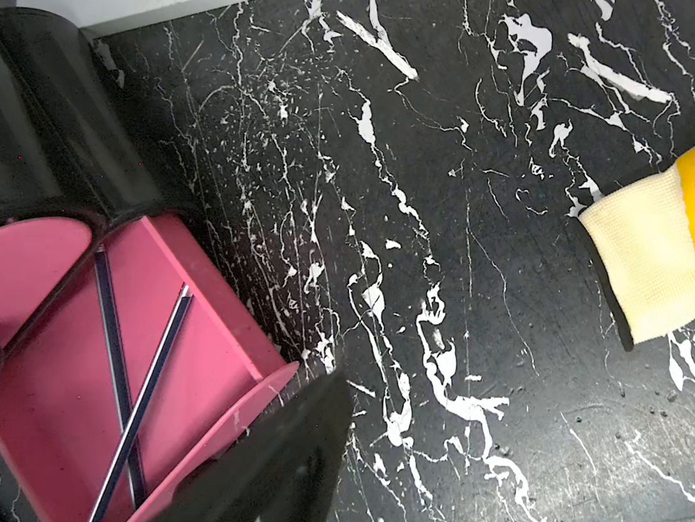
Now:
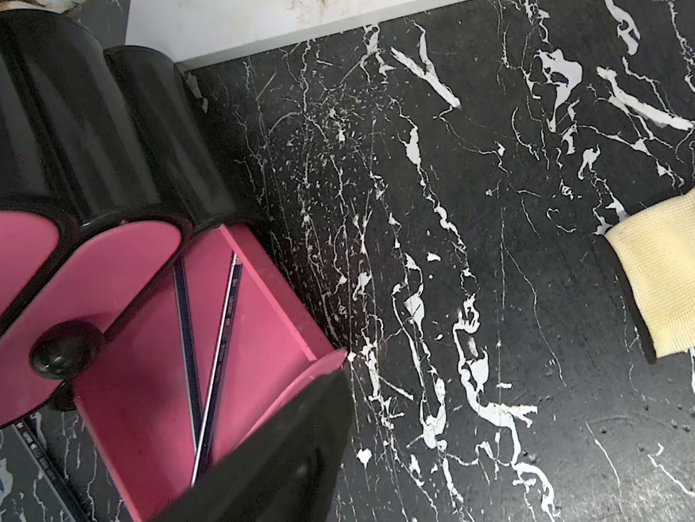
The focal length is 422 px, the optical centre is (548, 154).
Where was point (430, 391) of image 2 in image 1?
[394, 386]
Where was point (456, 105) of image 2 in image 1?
[413, 76]
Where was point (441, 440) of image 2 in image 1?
[407, 437]
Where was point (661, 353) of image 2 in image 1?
[638, 339]
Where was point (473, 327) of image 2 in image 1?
[438, 317]
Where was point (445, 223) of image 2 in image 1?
[404, 207]
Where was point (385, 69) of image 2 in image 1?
[330, 36]
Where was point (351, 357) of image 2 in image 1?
[305, 354]
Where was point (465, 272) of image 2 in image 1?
[429, 260]
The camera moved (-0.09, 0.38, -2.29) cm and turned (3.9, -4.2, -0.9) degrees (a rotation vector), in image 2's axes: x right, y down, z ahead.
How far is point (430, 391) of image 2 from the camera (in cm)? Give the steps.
In image 1: (394, 386)
Lens distortion: small, but non-square pixels can throw off triangulation
Depth ≈ 28.9 cm
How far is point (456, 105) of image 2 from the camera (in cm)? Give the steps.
In image 1: (413, 76)
Lens distortion: small
Without the rotation = (413, 76) rotated by (-3.9, 4.2, 0.9) degrees = (449, 105)
Parallax in x = 449 − 456 = -7 px, too small to triangulate
Depth ≈ 32.1 cm
